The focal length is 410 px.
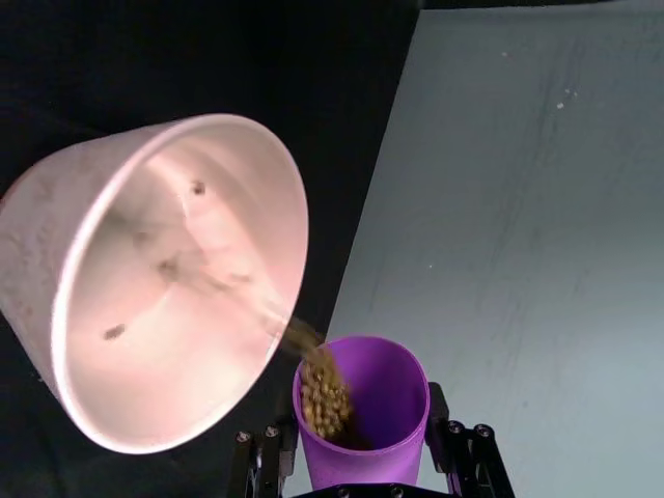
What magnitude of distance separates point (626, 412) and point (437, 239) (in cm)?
37.8

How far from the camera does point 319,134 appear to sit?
0.354 metres

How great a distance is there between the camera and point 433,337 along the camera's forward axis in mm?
709

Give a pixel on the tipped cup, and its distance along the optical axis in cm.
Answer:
(387, 399), 16.7 cm

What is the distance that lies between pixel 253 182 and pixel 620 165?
2.167 feet

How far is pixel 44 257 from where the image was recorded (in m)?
0.113

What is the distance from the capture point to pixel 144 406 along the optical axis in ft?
0.539

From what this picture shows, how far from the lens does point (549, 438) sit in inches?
24.53

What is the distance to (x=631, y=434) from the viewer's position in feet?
1.921

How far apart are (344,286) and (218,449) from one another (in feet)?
1.544

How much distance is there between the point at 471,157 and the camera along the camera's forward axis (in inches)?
28.36

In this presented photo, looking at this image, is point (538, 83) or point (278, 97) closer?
point (278, 97)

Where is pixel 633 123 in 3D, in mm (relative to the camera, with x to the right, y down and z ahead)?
(471, -196, 632)

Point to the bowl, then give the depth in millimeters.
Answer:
(239, 176), 197 millimeters

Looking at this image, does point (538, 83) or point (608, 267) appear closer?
point (608, 267)

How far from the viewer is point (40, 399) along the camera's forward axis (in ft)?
0.626

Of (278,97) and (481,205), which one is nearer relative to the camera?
(278,97)

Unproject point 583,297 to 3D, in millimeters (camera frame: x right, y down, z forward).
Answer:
(391, 74, 629)

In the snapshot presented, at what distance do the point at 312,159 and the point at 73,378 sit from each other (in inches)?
10.70
